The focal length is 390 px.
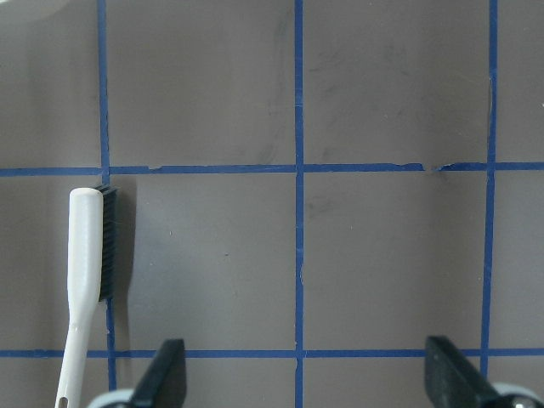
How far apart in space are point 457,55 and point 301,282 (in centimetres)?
33.9

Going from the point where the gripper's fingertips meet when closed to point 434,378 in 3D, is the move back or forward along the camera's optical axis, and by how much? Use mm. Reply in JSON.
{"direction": "back", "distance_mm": 23}

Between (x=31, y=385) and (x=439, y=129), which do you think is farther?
(x=31, y=385)

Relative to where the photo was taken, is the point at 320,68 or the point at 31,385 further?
the point at 31,385

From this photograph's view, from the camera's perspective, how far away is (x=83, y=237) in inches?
17.52

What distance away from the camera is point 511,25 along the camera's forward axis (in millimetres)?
472

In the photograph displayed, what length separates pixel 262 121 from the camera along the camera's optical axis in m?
0.486

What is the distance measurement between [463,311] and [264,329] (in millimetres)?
255

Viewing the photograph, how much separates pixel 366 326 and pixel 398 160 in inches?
8.49

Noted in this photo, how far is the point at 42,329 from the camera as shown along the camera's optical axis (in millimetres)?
512

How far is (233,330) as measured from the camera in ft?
1.665

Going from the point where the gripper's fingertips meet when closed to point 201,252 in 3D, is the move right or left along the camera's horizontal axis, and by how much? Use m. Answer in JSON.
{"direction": "left", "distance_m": 0.107}

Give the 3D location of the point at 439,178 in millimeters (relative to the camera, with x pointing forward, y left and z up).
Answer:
(488, -201, 28)

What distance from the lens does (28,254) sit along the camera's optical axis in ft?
1.653

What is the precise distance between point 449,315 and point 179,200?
0.373 metres

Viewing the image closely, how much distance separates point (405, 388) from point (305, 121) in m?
0.367

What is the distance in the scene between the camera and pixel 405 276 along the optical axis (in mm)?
498

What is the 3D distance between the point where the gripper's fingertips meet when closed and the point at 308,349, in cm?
37.3

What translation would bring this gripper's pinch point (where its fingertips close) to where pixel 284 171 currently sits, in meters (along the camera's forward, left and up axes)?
(0.331, 0.002, 0.098)

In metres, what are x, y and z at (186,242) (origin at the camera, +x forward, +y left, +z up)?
(0.500, 0.115, -0.053)

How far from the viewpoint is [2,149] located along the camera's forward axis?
492 millimetres

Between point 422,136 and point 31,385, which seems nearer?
point 422,136

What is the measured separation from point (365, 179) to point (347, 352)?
0.224 meters

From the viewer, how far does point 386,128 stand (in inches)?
19.08

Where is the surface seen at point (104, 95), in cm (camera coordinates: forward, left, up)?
(48.5, 21.4, 13.1)
